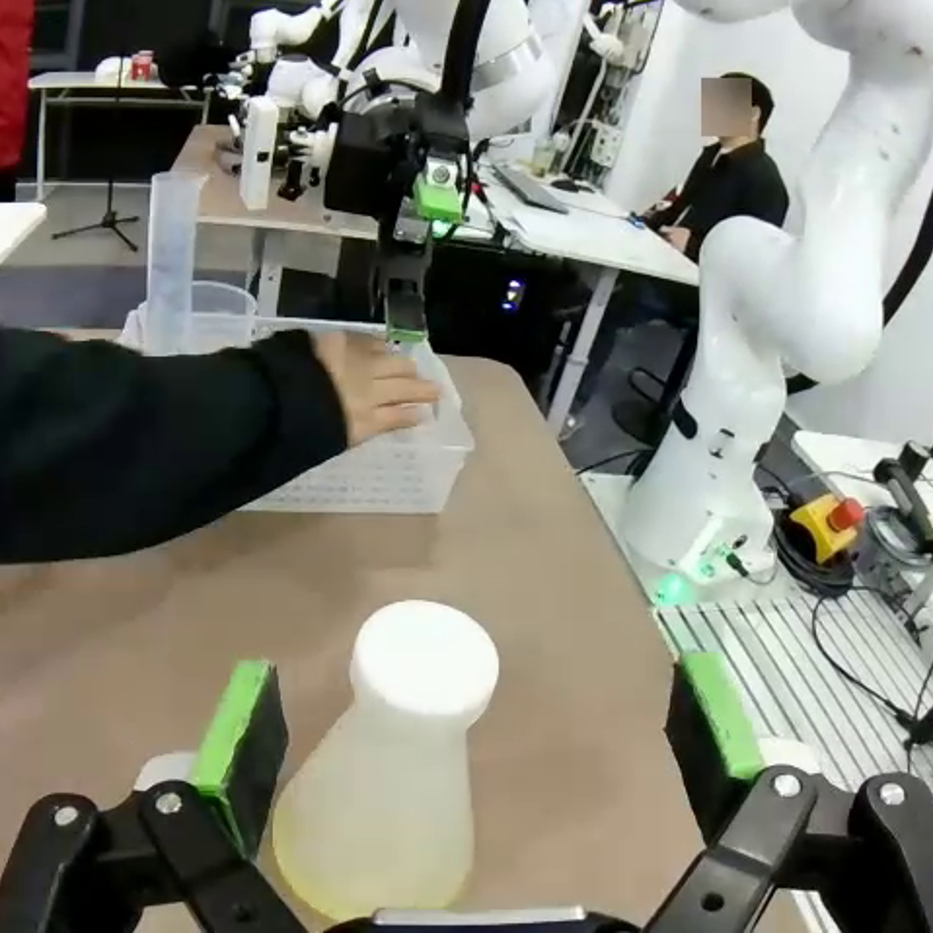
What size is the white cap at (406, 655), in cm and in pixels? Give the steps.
Actual span ≈ 5.1 cm
Edge pixels: (355, 644), (497, 675)
Apparent span = √((497 − 355)² + (675 − 644)²) = 145 px
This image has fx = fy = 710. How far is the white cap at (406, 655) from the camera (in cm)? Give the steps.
Depth = focal length × actual span / apparent span = 710 × 5.1 / 145 = 25.0 cm
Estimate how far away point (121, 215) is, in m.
3.318
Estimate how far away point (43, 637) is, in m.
0.377
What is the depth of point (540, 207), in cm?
206.6
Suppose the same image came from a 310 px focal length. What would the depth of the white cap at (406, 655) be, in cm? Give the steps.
Depth = focal length × actual span / apparent span = 310 × 5.1 / 145 = 10.9 cm
